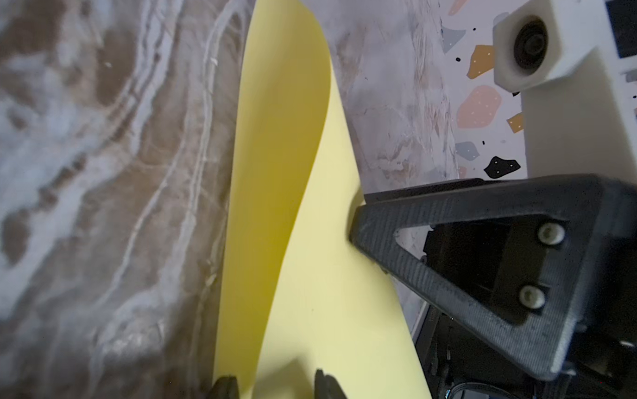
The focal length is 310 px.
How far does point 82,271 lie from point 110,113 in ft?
0.113

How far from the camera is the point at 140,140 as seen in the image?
0.074 metres

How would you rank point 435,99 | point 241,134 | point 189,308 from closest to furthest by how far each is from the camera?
point 189,308
point 241,134
point 435,99

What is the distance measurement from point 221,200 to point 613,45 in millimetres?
154

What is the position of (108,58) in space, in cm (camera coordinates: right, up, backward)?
(-5.0, 3.1, -6.9)

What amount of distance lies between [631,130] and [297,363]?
0.479 ft

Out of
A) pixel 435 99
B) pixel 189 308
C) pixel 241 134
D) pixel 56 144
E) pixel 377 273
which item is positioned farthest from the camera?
pixel 435 99

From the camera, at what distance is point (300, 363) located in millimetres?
103

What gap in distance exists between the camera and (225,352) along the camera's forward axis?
0.089 meters

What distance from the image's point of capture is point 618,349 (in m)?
0.113

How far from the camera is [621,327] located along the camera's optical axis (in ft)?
0.364

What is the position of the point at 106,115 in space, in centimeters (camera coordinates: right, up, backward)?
(-5.0, 1.8, -6.8)

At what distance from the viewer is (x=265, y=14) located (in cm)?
11.4

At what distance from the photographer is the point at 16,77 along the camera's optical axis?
0.054 metres

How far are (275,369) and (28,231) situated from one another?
0.245 feet

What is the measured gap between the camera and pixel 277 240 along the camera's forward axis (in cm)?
10.2

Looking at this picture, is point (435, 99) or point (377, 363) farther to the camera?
point (435, 99)

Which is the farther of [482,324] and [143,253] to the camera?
[482,324]

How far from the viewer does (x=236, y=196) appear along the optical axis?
0.100 metres

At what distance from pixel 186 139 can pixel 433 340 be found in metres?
0.255

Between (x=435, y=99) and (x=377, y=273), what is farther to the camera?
(x=435, y=99)

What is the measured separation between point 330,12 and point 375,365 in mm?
160

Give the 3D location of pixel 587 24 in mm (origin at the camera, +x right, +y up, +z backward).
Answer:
(100, 61, -137)
